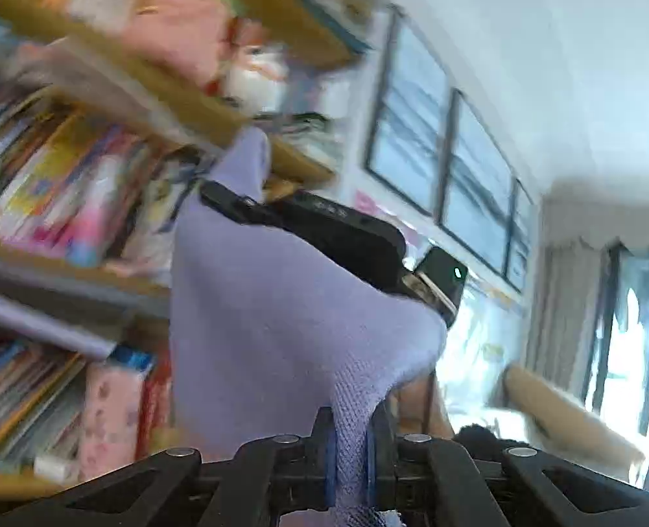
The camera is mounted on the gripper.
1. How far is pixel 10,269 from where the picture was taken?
Approximately 55.2 centimeters.
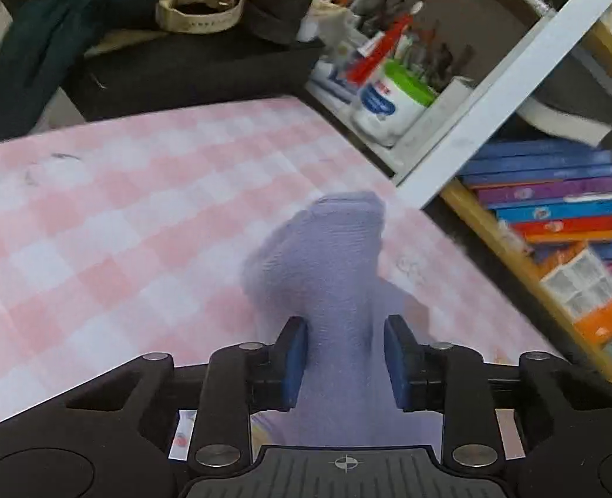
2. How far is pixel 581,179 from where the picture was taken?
Approximately 50.8 centimeters.
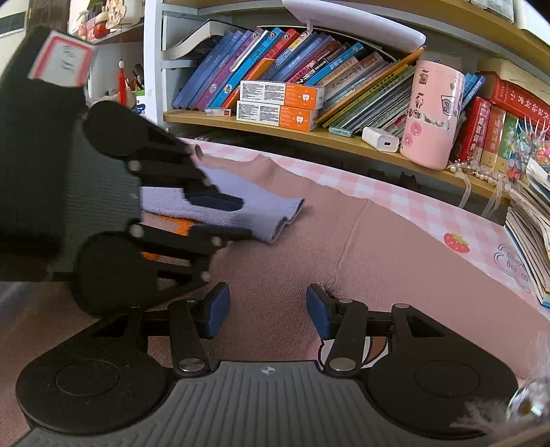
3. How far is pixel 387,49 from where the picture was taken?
Approximately 32.3 centimeters.
